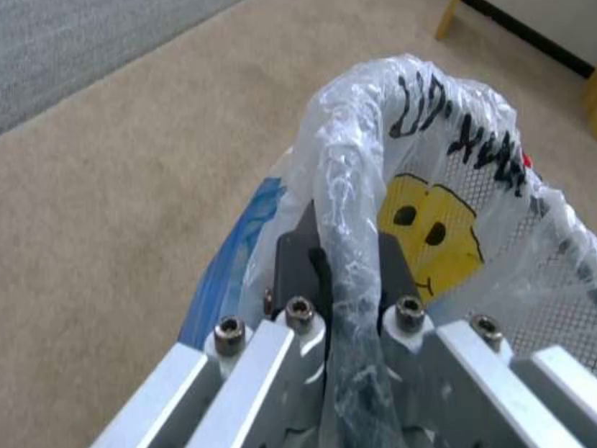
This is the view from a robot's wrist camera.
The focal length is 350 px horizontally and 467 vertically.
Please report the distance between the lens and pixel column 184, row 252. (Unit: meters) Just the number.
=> 0.512
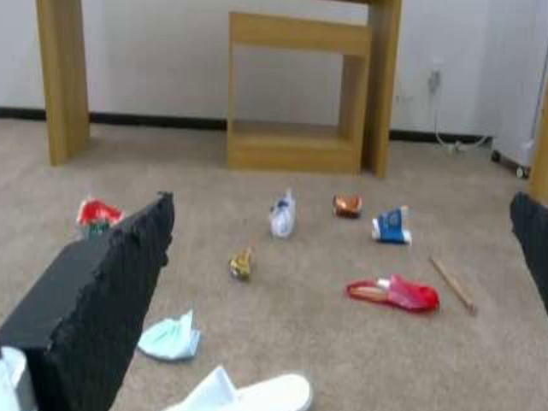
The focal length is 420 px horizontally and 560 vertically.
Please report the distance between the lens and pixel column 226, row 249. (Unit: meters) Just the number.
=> 1.147
